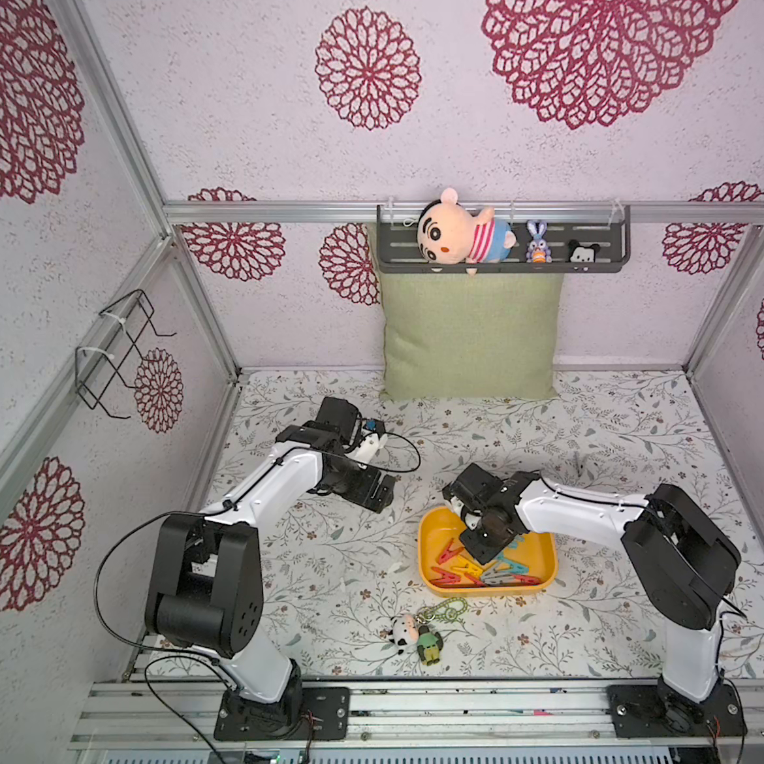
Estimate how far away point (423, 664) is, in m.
0.795
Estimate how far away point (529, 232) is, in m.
0.947
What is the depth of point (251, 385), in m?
1.213
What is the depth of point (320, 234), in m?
1.011
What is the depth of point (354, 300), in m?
1.140
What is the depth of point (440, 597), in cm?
86.9
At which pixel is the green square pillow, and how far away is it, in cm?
(449, 335), 102.7 cm
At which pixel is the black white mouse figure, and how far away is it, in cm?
(581, 256), 93.5 cm
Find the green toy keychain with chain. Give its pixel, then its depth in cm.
(429, 643), 80.8 cm
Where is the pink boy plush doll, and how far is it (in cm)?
(450, 234), 85.8 cm
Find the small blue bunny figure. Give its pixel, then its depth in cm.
(539, 252), 91.8 cm
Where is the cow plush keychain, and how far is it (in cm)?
(402, 630), 81.7 cm
